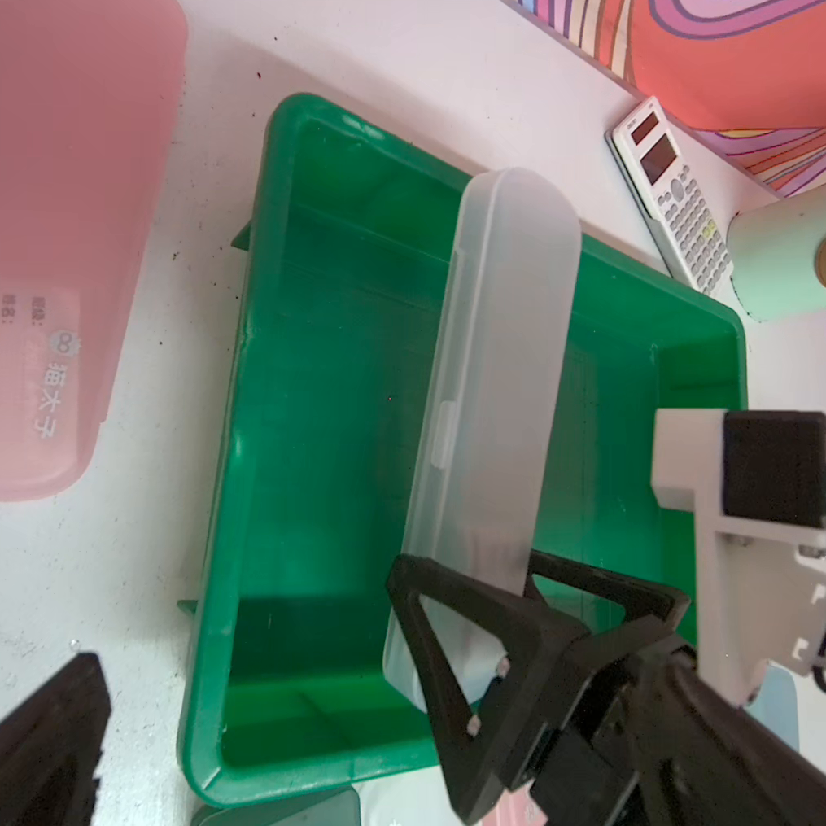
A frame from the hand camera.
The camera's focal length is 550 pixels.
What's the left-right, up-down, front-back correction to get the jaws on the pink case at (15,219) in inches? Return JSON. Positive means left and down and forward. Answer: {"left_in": 5.2, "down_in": -1.8, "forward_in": 5.7}
